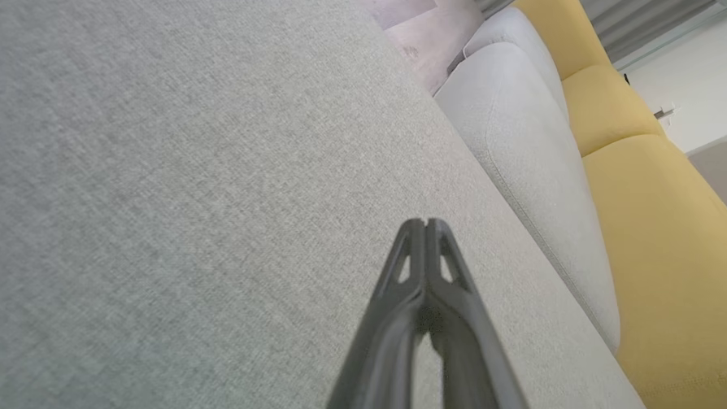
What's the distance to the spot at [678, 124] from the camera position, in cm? I'd say 177 centimeters.
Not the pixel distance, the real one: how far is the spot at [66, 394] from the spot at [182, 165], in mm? They're about 82 millimeters apart.
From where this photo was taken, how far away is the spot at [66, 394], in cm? Somewhere near 11 centimeters.
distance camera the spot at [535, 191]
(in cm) Depth: 66 centimeters.
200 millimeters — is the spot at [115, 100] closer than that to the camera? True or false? True
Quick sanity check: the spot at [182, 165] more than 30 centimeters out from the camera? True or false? False
